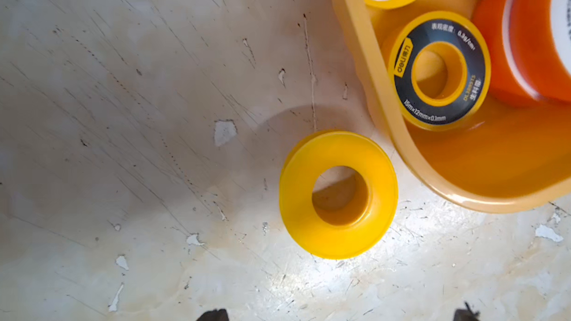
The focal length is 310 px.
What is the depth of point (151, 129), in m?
0.152
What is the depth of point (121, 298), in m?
0.158
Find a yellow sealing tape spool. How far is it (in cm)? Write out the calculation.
Position in the image: (336, 233)
Edges: (338, 130), (338, 259)
Span in the image = 259 - 130 = 129 px
Physical span ≈ 5.7 cm
Depth = focal length × physical span / span in the image = 310 × 5.7 / 129 = 13.7 cm
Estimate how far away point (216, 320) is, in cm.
9.0
